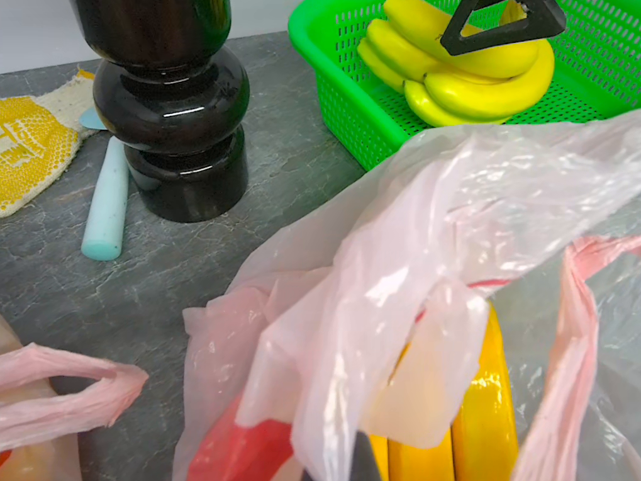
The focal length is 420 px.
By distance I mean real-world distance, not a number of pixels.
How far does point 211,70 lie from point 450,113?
21.4cm

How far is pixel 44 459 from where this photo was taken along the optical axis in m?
0.211

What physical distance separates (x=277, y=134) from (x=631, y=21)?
15.37 inches

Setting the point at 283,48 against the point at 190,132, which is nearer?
the point at 190,132

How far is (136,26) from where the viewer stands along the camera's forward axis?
220mm

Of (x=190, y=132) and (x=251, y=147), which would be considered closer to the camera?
(x=190, y=132)

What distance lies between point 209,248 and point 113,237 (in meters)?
0.068

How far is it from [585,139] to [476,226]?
0.149 feet

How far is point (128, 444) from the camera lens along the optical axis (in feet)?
0.822

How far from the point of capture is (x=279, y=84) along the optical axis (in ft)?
1.517

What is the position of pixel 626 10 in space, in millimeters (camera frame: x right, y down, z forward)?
(325, -229, 434)

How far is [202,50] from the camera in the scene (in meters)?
0.246

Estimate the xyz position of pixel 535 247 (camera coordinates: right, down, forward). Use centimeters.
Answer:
(5.5, 0.1, 10.8)

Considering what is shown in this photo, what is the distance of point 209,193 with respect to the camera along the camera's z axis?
32.7cm

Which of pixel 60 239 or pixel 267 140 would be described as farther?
pixel 267 140

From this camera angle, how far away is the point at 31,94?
1.394ft

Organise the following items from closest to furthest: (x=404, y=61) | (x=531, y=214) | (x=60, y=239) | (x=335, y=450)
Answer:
1. (x=335, y=450)
2. (x=531, y=214)
3. (x=60, y=239)
4. (x=404, y=61)

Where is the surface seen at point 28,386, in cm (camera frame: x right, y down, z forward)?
(-12.9, 6.0, 19.3)

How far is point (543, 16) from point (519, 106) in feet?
0.411

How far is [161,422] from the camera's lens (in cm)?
25.9

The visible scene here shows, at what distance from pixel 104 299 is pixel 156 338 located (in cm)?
4.9

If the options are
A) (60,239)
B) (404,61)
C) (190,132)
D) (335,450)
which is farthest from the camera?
(404,61)

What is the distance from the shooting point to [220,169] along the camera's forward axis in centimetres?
31.8
